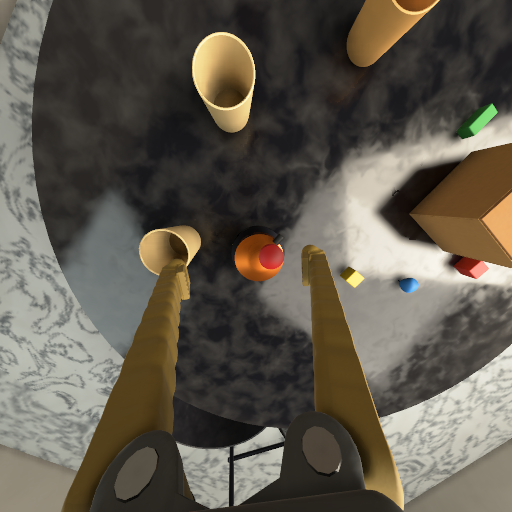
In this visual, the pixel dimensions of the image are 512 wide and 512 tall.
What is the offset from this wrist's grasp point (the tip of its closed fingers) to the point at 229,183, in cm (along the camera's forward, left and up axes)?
(8.8, 3.3, 14.1)

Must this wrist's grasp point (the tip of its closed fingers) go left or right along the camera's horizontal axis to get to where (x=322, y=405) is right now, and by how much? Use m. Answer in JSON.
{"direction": "right", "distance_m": 0.035}

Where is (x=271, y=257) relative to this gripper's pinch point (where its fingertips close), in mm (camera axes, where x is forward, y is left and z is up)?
(19, -35, 11)

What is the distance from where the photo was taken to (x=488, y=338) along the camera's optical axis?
0.449m

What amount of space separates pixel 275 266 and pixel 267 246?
0.102 ft

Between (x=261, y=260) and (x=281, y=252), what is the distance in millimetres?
30

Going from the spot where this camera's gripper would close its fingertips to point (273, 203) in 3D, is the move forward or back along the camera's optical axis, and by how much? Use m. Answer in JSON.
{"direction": "forward", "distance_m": 0.101}

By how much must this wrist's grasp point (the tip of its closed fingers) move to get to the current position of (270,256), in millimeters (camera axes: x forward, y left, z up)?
(19, -34, 13)

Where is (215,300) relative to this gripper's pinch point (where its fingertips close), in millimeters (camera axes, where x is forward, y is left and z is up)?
(152, 72, -80)

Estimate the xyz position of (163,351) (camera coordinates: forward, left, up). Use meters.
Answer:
(0.090, 0.045, -0.047)

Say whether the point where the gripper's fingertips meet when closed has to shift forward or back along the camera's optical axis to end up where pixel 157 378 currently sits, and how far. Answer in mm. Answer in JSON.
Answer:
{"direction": "back", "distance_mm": 158}

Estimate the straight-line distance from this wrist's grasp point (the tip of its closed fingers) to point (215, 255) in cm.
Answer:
14.1

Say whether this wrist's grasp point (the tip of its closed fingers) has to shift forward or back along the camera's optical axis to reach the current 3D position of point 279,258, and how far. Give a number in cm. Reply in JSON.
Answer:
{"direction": "forward", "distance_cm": 2.1}

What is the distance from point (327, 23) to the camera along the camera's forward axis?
10.46 inches

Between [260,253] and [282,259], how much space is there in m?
0.033

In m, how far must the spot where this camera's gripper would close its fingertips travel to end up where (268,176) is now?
0.180

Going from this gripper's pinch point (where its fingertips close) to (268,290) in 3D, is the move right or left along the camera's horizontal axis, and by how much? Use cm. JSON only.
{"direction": "right", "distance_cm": 4.0}

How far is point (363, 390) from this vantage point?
61 mm

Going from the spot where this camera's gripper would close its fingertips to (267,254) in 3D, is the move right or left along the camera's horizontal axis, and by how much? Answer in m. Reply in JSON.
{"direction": "right", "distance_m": 0.030}

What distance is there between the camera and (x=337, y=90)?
0.289m
